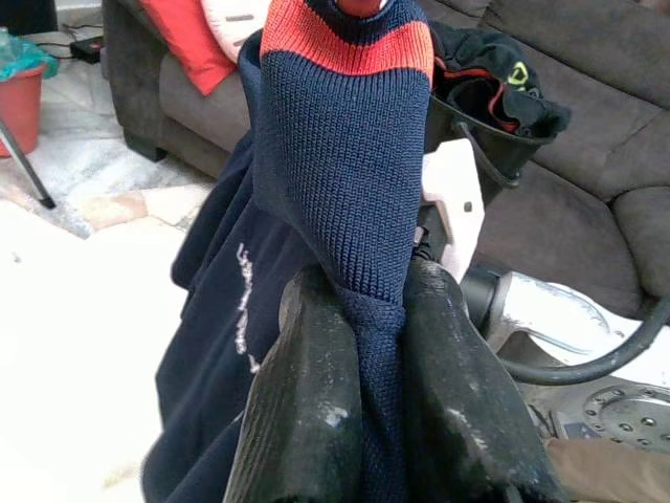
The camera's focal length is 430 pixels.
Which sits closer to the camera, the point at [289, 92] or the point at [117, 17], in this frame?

The point at [289, 92]

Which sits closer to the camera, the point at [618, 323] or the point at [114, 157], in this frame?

The point at [618, 323]

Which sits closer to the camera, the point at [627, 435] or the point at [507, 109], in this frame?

The point at [627, 435]

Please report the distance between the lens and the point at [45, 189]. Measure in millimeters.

Roughly 1049 mm

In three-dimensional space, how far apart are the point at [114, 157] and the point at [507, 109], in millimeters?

Roughly 1065 mm

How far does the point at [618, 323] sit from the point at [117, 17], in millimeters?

Roughly 1228 mm

